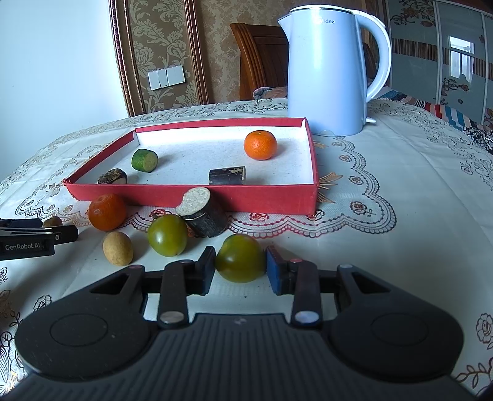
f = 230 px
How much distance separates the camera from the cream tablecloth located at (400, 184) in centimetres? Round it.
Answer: 22
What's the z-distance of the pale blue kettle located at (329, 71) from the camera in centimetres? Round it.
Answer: 32
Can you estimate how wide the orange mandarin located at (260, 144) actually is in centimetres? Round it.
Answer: 4
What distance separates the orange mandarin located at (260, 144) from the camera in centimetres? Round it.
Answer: 28
